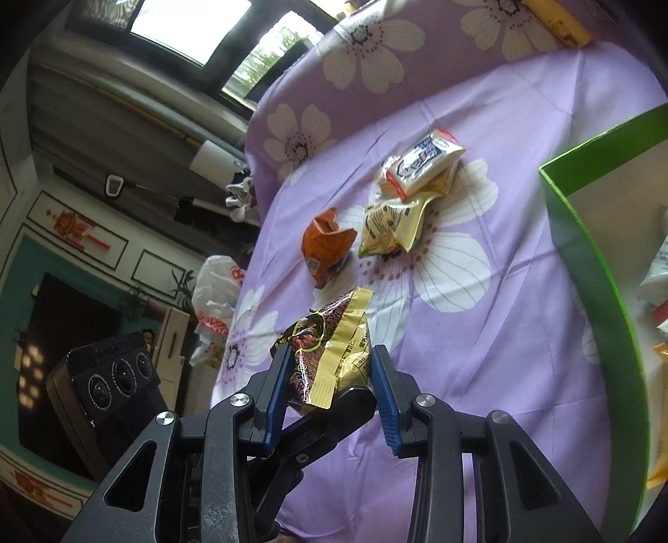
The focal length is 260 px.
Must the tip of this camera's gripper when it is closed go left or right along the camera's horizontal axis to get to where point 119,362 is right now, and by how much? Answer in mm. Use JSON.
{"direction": "left", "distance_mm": 123}

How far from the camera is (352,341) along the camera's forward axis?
120 millimetres

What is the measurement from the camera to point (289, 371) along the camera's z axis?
0.336 feet

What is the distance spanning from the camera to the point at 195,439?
0.061 m

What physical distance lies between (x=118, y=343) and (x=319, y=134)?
574mm

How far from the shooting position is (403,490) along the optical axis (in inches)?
5.64

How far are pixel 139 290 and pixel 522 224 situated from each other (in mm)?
2508

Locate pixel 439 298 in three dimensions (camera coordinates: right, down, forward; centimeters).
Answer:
(9.1, 1.0, 20.3)

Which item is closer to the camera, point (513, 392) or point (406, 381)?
point (406, 381)

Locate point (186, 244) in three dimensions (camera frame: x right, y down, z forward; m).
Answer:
(-1.342, -0.378, 2.093)

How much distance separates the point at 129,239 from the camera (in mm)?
1814

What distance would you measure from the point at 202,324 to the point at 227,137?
959 millimetres

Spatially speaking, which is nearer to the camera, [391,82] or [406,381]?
[406,381]

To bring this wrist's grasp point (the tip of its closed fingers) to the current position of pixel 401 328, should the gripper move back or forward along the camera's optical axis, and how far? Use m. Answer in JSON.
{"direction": "forward", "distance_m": 0.089}

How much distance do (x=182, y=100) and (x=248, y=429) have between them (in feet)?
4.773

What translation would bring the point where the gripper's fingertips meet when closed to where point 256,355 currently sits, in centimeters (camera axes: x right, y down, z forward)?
(-11.4, 6.9, 23.9)

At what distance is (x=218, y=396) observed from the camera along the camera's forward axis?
1.334 ft

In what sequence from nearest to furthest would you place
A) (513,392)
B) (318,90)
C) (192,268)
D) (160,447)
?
(160,447), (513,392), (318,90), (192,268)

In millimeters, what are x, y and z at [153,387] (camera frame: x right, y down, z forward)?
(-116, 66, 128)

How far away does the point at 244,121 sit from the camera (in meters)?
1.118

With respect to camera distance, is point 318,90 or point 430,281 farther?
point 318,90

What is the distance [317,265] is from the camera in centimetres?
30.1

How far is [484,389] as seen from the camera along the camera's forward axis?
14.4 centimetres

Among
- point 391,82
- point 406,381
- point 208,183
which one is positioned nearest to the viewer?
point 406,381

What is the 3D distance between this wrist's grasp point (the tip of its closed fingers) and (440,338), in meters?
0.103

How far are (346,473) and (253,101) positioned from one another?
152.4 centimetres

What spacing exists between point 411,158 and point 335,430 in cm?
27.2
